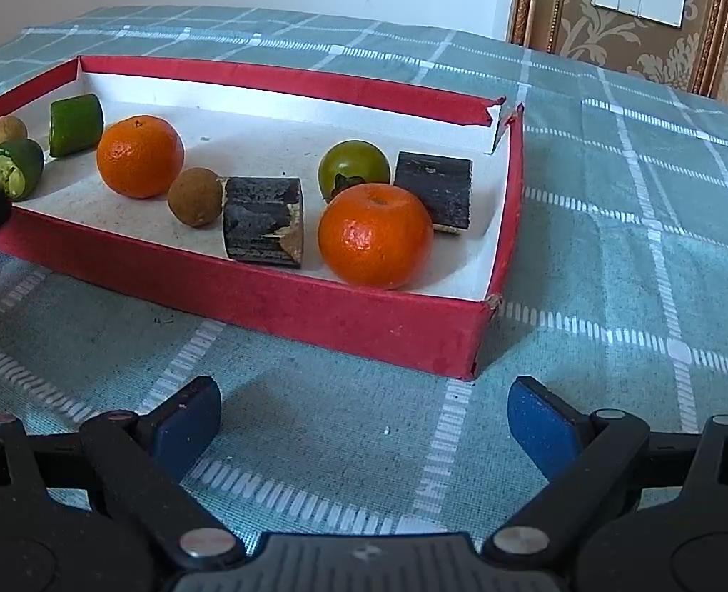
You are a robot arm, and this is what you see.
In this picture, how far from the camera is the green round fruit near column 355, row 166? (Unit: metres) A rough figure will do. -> 0.23 m
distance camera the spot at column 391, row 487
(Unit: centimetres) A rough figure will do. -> 14 cm
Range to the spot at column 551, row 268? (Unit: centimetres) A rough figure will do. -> 23 cm
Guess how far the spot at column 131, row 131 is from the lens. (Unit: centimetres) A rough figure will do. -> 23 cm
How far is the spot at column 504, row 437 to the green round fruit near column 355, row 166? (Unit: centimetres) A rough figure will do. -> 13 cm
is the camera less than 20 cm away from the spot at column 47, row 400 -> yes
